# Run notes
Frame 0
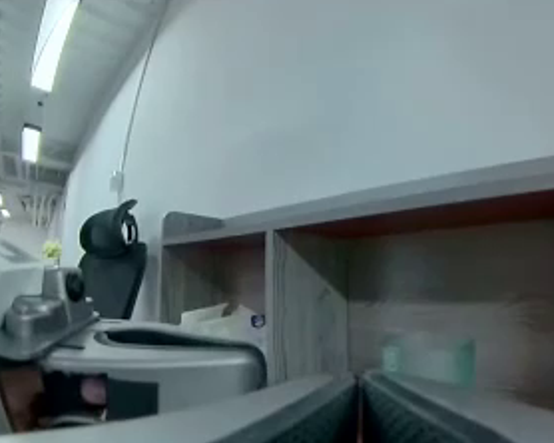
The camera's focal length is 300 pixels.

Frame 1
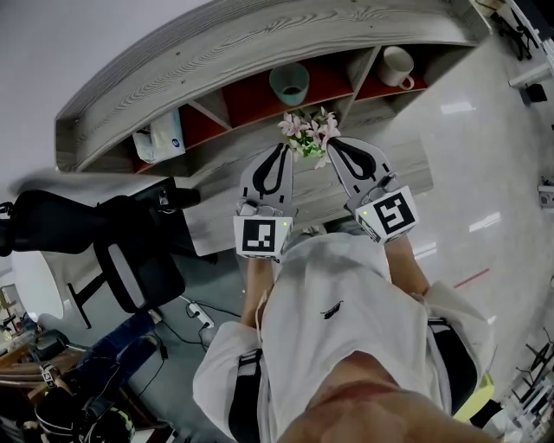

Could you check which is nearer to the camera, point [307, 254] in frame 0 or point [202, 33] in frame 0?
point [307, 254] in frame 0
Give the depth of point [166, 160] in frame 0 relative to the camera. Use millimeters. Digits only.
977
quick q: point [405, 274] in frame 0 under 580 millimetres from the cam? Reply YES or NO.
YES
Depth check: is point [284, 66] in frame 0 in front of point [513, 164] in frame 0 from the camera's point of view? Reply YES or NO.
NO
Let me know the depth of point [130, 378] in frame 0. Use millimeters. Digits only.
109
